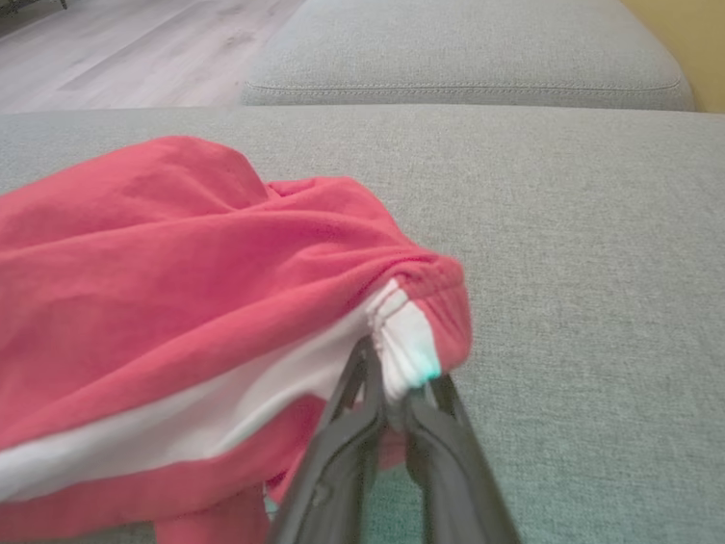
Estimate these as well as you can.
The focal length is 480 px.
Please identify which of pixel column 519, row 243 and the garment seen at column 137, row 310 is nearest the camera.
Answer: The garment seen at column 137, row 310.
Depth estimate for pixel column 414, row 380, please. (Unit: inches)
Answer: 3.4 inches.
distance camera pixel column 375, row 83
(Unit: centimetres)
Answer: 55.4 centimetres.
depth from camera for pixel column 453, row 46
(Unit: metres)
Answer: 0.571 metres.
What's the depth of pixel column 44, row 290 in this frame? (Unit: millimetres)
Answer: 139 millimetres.
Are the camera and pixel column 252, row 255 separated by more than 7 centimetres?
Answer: Yes.
